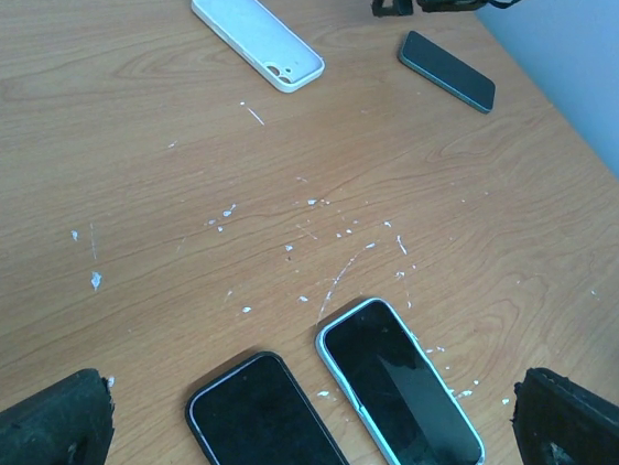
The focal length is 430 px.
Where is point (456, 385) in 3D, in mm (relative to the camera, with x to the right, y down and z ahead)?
(125, 130, 364)

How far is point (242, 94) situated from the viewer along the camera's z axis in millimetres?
434

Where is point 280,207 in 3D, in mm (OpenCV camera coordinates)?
(-26, -22, 385)

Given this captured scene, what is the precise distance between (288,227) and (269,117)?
4.94 inches

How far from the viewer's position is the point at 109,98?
0.374 m

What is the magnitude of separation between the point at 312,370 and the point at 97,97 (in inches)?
11.51

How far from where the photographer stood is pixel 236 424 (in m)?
0.277

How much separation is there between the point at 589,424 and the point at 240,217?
317 mm

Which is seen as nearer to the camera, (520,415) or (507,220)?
(520,415)

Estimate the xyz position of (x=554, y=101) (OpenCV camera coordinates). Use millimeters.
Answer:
(396, -211, 695)

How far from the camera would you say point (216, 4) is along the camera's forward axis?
1.556 feet

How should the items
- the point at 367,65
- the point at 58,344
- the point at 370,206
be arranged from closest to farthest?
the point at 58,344 → the point at 370,206 → the point at 367,65

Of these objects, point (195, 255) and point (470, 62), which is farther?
point (470, 62)

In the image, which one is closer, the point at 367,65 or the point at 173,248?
the point at 173,248

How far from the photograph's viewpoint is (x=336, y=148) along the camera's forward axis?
17.55 inches

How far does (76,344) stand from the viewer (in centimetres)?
27.5

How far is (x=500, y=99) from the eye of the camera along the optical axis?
612 millimetres

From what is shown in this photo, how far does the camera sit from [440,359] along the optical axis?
37.0 cm

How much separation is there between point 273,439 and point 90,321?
14.5 cm

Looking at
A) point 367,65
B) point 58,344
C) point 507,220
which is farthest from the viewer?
point 367,65

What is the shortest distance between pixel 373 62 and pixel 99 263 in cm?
40.7

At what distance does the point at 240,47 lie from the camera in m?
0.452

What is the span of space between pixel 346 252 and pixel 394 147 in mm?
159
